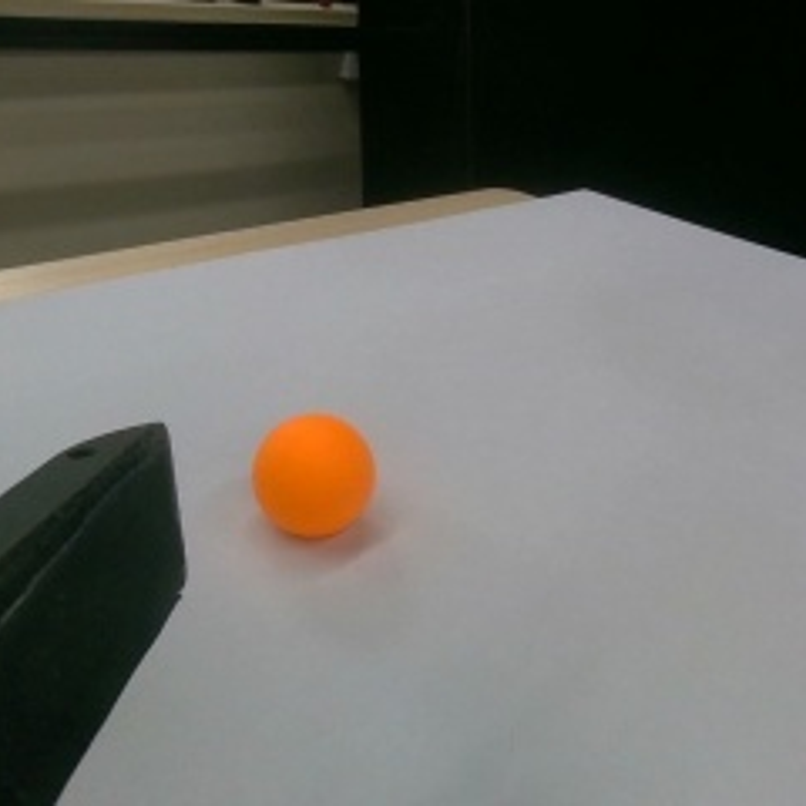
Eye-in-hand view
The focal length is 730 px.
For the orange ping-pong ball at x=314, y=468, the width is 3.9 centimetres.
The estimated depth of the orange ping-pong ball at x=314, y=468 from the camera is 22.6 centimetres.
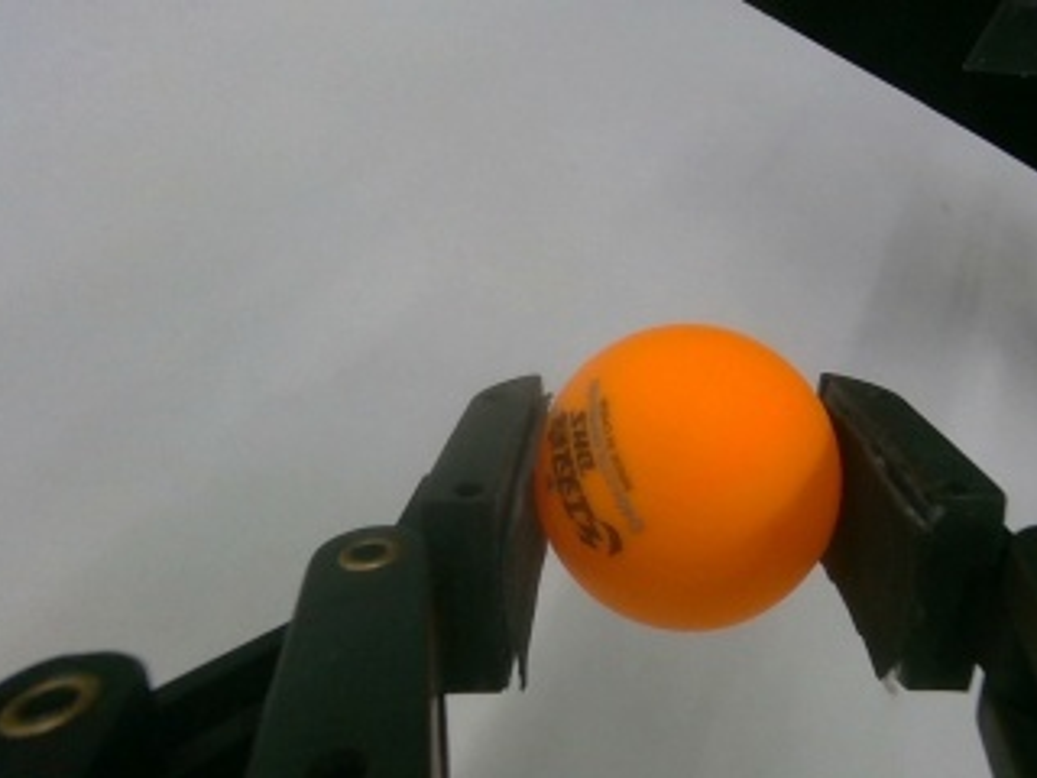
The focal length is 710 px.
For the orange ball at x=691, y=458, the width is 3.4 centimetres.
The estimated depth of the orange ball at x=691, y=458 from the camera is 7.1 centimetres.
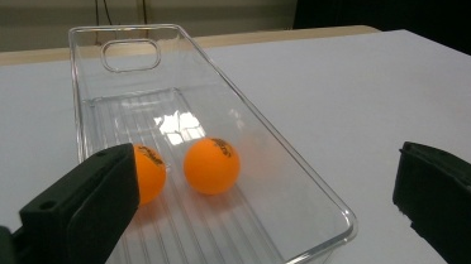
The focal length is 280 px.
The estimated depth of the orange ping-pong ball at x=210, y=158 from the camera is 18.2 centimetres.
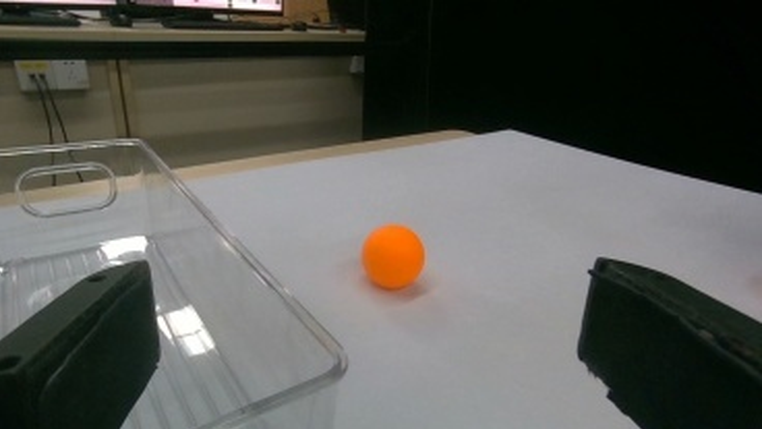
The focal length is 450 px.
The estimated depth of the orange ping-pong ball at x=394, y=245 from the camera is 27.4 centimetres.
